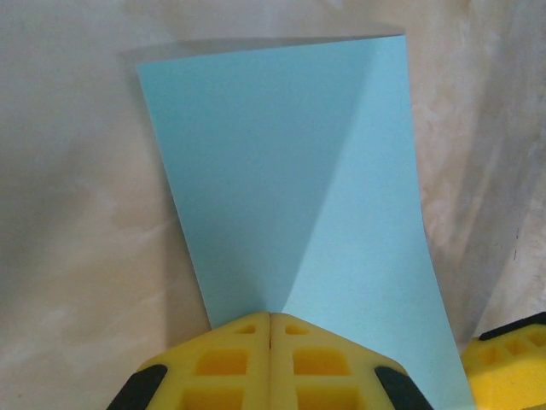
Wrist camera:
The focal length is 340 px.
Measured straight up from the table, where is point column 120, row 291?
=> 0 millimeters.
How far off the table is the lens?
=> 73 millimeters.
